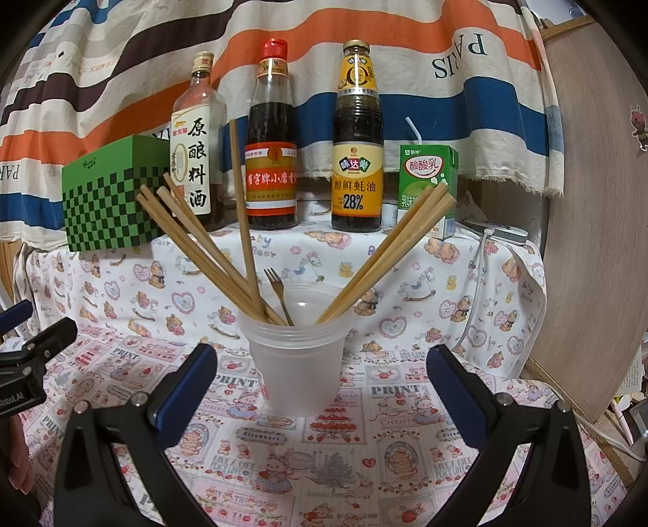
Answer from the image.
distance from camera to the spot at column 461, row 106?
22.2 centimetres

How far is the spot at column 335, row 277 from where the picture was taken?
26.8 centimetres

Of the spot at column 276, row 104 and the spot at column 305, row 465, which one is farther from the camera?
The spot at column 276, row 104

